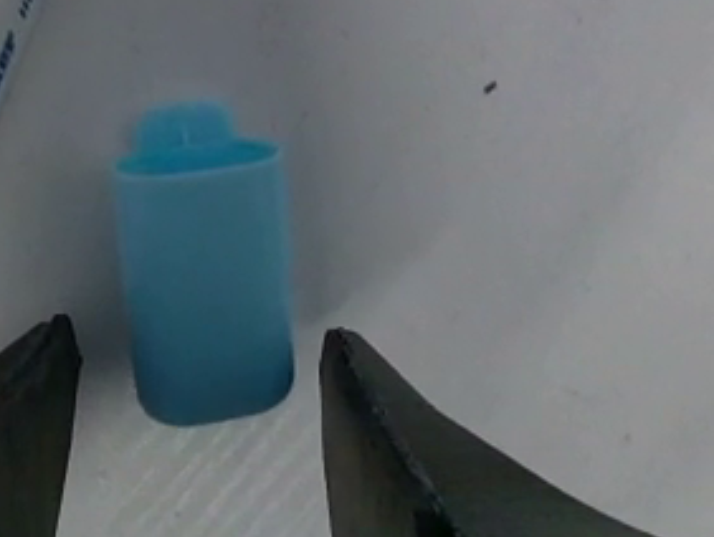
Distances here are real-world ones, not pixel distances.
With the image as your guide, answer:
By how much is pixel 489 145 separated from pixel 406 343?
0.035 m

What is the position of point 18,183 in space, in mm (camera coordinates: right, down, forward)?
(-47, -12, 134)

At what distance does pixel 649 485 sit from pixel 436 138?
0.285ft

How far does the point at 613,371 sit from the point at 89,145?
102 millimetres

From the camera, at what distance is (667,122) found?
0.543ft

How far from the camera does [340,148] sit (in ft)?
0.487

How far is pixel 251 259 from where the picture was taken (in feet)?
0.437

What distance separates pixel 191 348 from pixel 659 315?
88mm

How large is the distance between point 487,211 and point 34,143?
0.071 metres

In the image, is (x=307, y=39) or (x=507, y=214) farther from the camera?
(x=507, y=214)

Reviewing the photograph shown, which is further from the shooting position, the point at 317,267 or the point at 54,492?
the point at 317,267

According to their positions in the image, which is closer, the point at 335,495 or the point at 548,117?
the point at 335,495

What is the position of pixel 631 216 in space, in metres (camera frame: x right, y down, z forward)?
(0.045, -0.009, 0.171)

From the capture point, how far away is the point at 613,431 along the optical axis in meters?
0.189

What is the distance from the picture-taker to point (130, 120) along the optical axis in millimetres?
136

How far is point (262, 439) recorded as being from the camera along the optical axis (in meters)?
0.165

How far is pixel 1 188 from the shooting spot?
5.27 inches

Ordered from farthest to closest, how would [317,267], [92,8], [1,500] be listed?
[317,267], [92,8], [1,500]

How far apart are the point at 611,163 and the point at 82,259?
86 millimetres

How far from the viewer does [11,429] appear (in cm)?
10.5

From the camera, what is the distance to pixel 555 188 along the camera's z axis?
16.4 centimetres

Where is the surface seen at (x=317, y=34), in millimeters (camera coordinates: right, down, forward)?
(-6, -33, 140)

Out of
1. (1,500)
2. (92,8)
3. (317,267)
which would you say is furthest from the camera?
(317,267)
